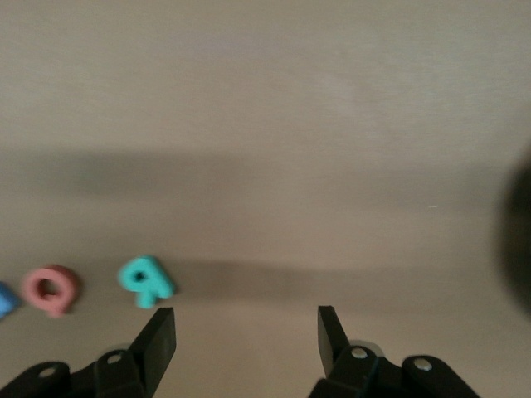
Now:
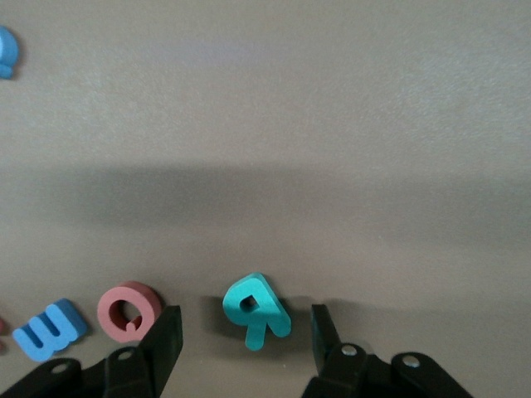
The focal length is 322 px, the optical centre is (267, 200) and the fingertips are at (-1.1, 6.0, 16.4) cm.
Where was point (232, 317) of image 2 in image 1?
[125, 285]
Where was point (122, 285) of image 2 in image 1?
[44, 267]
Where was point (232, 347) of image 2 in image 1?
[126, 305]
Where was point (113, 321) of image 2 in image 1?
[38, 294]
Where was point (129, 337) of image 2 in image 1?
[53, 305]
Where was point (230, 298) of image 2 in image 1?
[123, 272]
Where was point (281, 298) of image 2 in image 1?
[165, 272]
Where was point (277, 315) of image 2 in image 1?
[163, 284]
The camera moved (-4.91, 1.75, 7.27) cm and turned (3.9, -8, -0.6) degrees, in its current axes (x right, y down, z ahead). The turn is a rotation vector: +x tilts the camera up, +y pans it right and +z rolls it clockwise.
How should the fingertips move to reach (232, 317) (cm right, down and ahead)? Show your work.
Match in image 1: (125, 285)
Lens distortion: small
With the camera's turn undone = (125, 285) rotated by (-3.9, 8, 0.6) degrees = (173, 303)
Shift in x = 173 - 232 = -59 px
Pixels from centre = 173 - 267 = -94 px
Depth = (focal length · move right - pixels from centre · move ahead) / shift = (322 · (-4.91) - (-94) · 7.27) / (-59) = (-1581.02 - (-683.38)) / (-59) = -897.64 / (-59) = 15.2 cm
Right of the camera = (x - centre x) · depth / focal length = (232 - 267) · 15.2 / 322 = -1.7 cm
Down from the camera = (y - centre y) · depth / focal length = (317 - 200) · 15.2 / 322 = 5.5 cm
Offset = (right, down, depth) - fingertips = (-1.7, 5.5, 15.2) - (-1.1, 6.0, 16.4) = (-0.6, -0.5, -1.2) cm
Between the fingers? yes
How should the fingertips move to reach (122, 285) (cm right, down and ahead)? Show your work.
Match in image 1: (44, 267)
Lens distortion: small, but the shift is too small to rely on once the turn is undone
Depth by eye ≈ 16.7 cm
Right of the camera = (x - centre x) · depth / focal length = (122 - 267) · 16.7 / 322 = -7.5 cm
Down from the camera = (y - centre y) · depth / focal length = (285 - 200) · 16.7 / 322 = 4.4 cm
Offset = (right, down, depth) - fingertips = (-7.5, 4.4, 16.7) - (-1.1, 6.0, 16.4) = (-6.4, -1.6, 0.3) cm
Between the fingers? no
